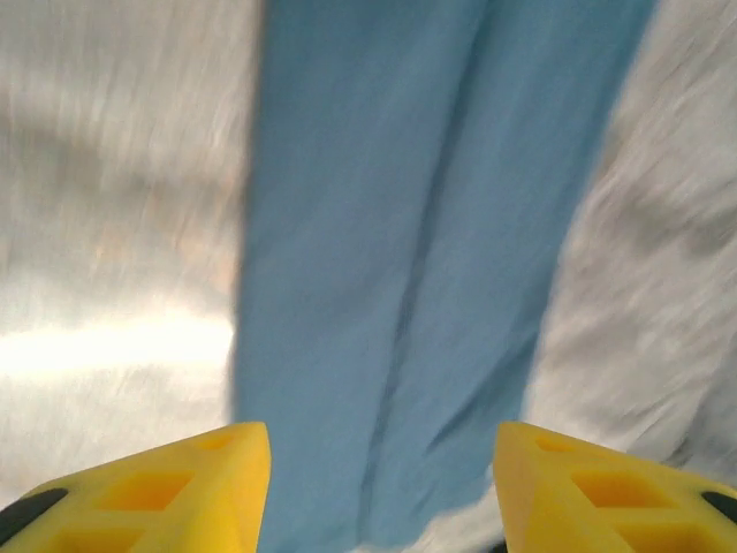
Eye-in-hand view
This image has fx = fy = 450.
which farther the spot at (x=108, y=414) vs the spot at (x=712, y=343)	The spot at (x=712, y=343).
the spot at (x=706, y=158) depth from viewpoint	352 millimetres.
further back: the spot at (x=403, y=250) or the spot at (x=24, y=355)	The spot at (x=403, y=250).
the spot at (x=270, y=257) range from camera	196 millimetres.
distance camera to the spot at (x=282, y=150)	181 millimetres.
point-to-point distance the spot at (x=403, y=250)–the spot at (x=108, y=414)	152 millimetres.
